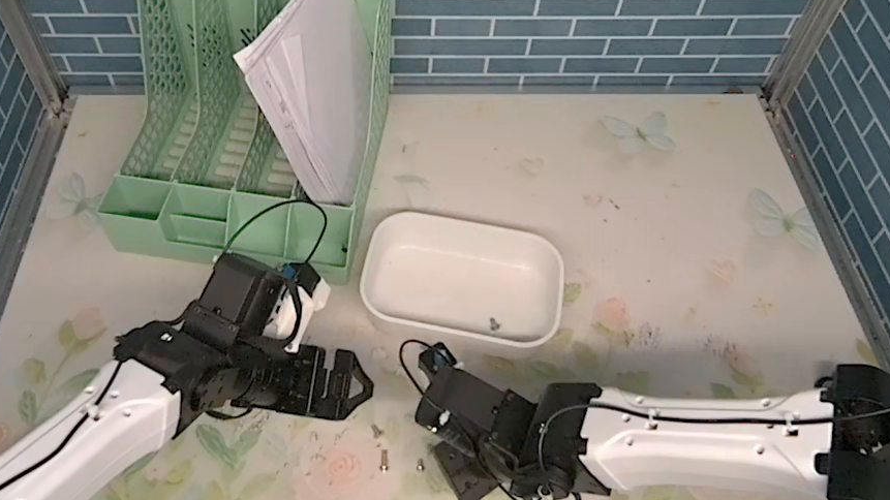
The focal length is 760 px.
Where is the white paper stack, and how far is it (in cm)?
(309, 71), 92.7 cm
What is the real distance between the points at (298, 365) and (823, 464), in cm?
44.9
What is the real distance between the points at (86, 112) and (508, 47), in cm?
67.8
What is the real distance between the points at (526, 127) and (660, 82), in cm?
27.0
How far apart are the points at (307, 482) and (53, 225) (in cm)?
51.7
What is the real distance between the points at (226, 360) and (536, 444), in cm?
26.3
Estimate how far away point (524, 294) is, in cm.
99.8
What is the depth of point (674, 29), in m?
1.184
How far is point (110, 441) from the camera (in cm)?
51.9
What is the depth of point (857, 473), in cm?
43.8
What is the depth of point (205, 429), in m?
0.883
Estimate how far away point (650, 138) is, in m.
1.179
